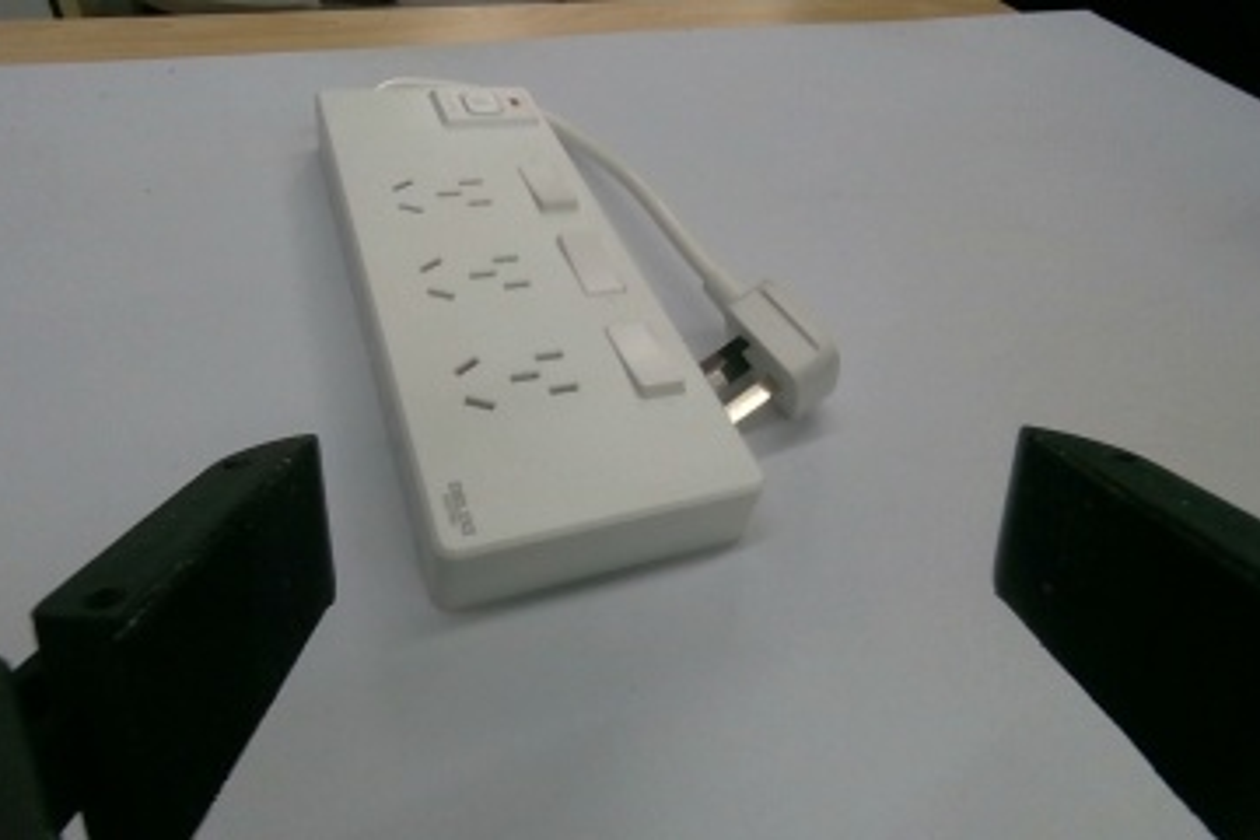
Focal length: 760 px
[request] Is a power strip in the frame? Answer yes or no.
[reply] yes
